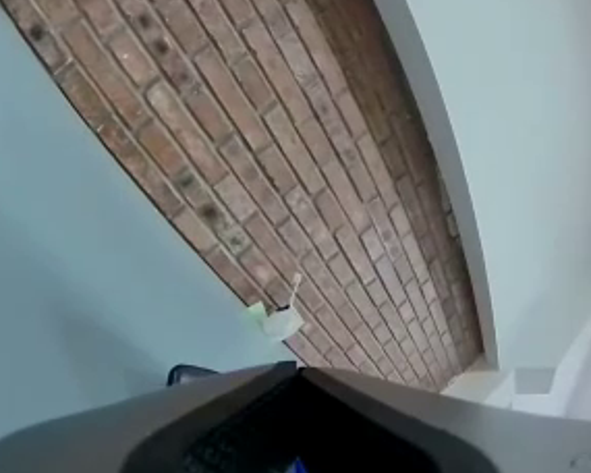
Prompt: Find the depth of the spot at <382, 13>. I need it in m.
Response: 0.613

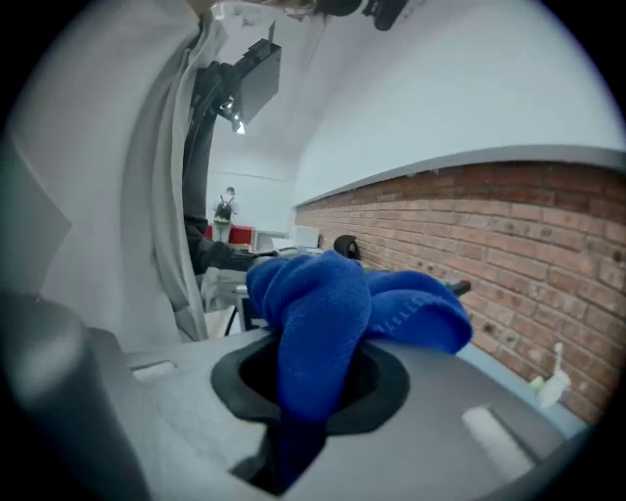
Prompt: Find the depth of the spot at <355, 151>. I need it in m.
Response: 1.017

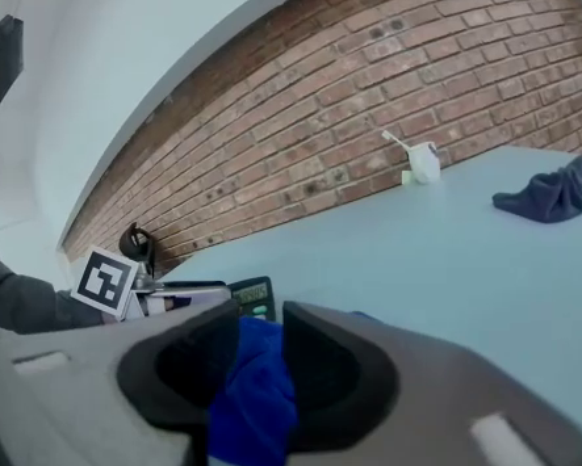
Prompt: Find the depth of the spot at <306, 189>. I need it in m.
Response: 0.653

